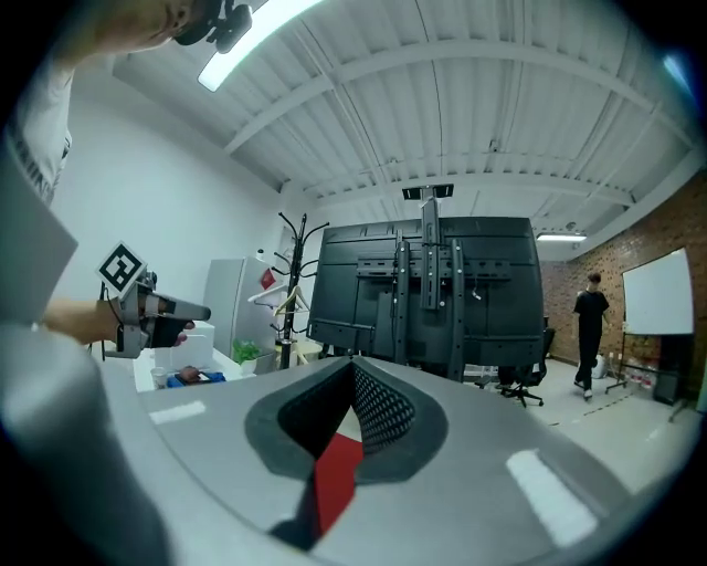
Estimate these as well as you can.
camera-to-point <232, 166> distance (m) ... 1.50
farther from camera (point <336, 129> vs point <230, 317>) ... point <336, 129>
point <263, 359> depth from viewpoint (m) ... 1.30
